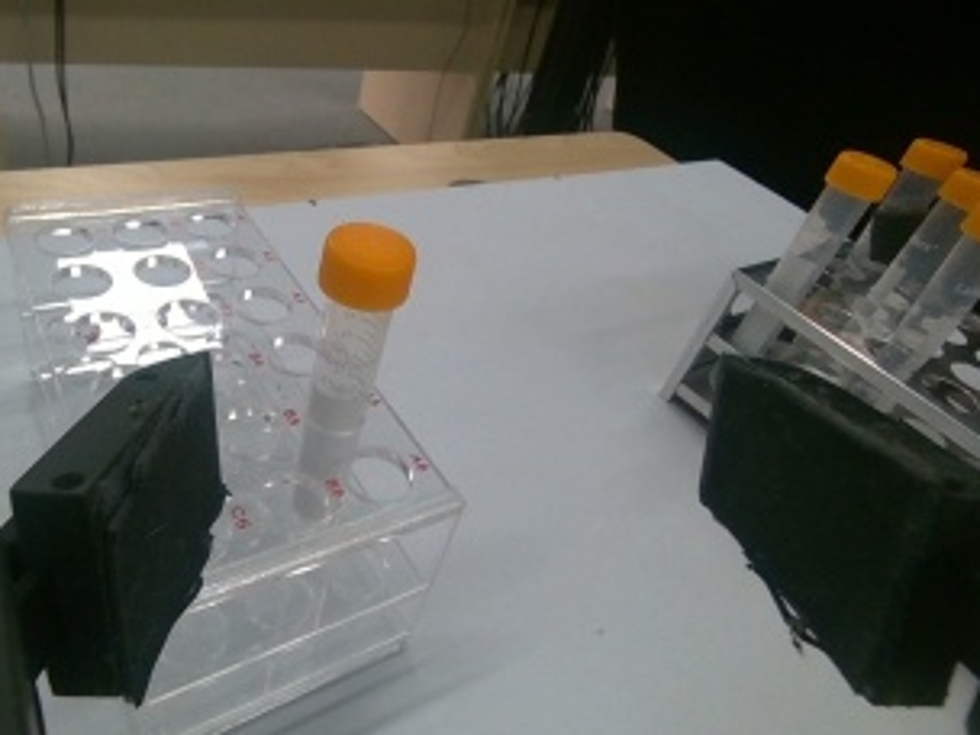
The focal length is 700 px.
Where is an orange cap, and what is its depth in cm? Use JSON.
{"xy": [369, 249], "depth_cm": 15.3}
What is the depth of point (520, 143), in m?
0.606
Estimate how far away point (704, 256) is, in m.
0.463
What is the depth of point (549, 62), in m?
1.461
